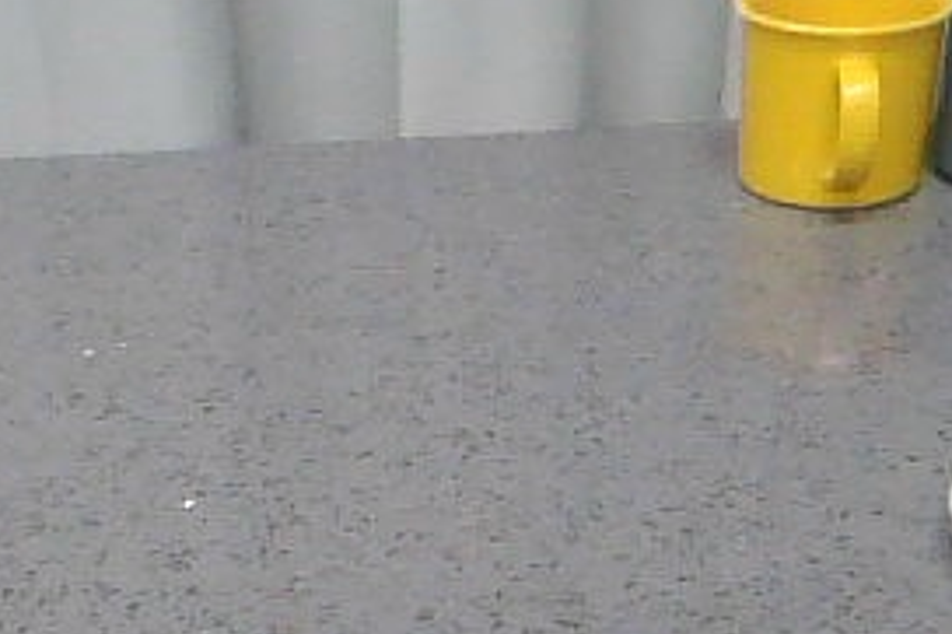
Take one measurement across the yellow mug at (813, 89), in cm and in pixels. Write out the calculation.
Actual size ~ 6.6 cm
Edge pixels: (743, 89), (936, 89)
Size in the image = 936 - 743 = 193 px
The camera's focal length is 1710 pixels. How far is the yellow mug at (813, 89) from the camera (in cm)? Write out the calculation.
Depth = focal length * actual size / size in the image = 1710 * 6.6 / 193 = 58.5 cm
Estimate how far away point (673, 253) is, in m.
0.60
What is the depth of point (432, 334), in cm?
55.2
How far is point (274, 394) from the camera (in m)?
0.52
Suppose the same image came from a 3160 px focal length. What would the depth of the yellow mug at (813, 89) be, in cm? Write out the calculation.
Depth = focal length * actual size / size in the image = 3160 * 6.6 / 193 = 108.1 cm
